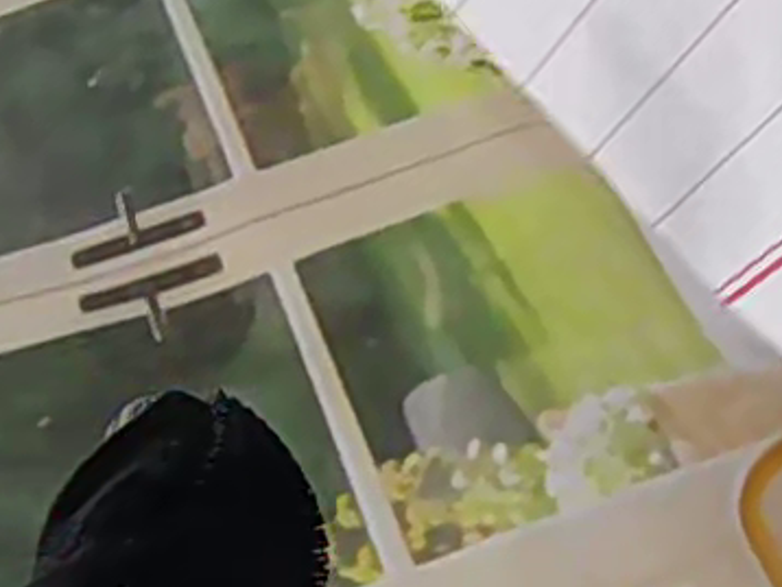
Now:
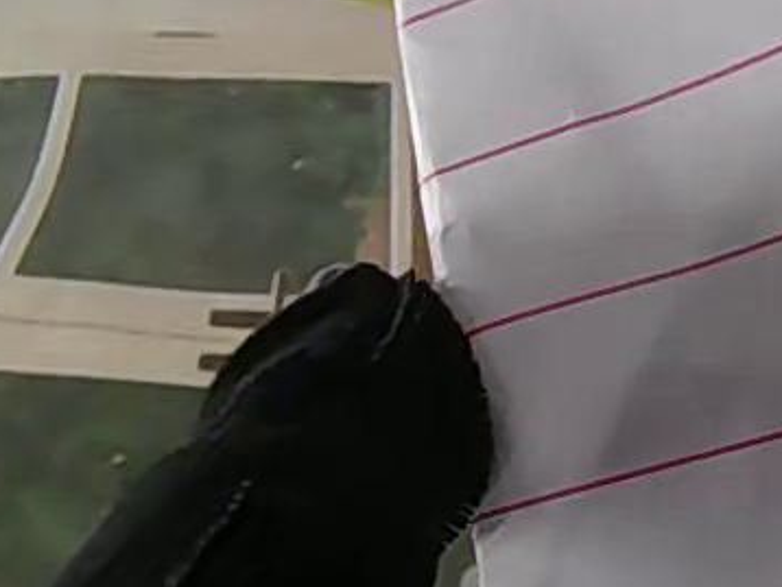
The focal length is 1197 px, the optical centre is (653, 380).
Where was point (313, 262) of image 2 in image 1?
[150, 176]
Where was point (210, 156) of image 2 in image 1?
[4, 104]
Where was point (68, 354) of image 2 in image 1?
out of view
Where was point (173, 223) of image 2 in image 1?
out of view
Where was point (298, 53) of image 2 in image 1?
out of view
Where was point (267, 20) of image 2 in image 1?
out of view
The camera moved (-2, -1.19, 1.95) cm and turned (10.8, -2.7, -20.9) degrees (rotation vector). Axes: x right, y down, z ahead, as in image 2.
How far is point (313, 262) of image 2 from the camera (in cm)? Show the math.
Match in image 1: (150, 176)
Lens distortion: small
Without the rotation = (150, 176) rotated by (-10.8, 2.7, 20.9) degrees = (287, 252)
Shift in x = 287 - 313 = -26 px
Pixels from centre = 287 - 653 = -366 px
Depth = (focal length × move right - pixels from centre × move ahead) / shift = (1197 × (-2) - (-366) × 1.95) / (-26) = (-2394 - (-713.7)) / (-26) = -1680.3 / (-26) = 64.6 cm
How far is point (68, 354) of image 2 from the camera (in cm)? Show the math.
Match in image 1: out of view, so can't triangulate
Estimated depth ≈ 57.5 cm
